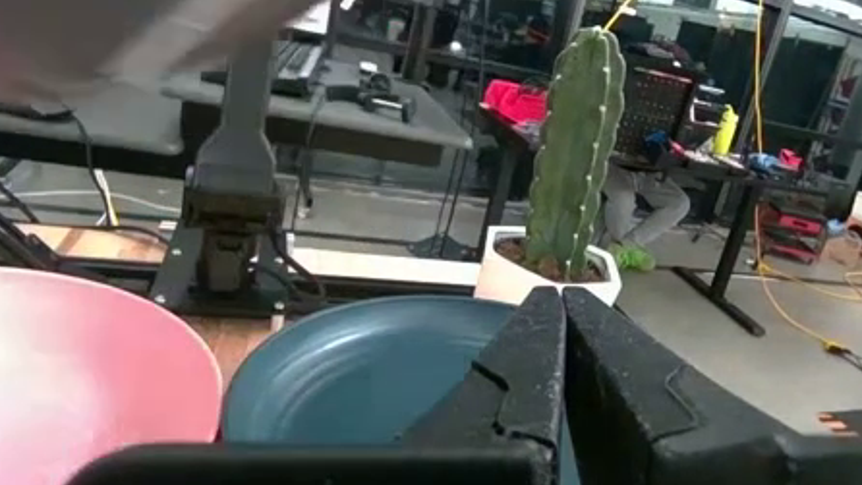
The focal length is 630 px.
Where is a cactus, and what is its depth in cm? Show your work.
Pixel: (586, 85)
Opposite edges: (542, 145), (606, 160)
Apparent size = √((606 − 542)² + (160 − 145)²) = 66 px
Actual size ≈ 5.8 cm
Depth = focal length × actual size / apparent size = 630 × 5.8 / 66 = 55.4 cm
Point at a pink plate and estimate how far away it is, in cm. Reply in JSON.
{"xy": [41, 370], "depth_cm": 26.3}
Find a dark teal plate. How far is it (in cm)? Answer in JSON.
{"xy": [337, 383], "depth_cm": 28.3}
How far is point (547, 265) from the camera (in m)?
0.586
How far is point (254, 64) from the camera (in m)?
0.569
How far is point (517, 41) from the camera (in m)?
3.594
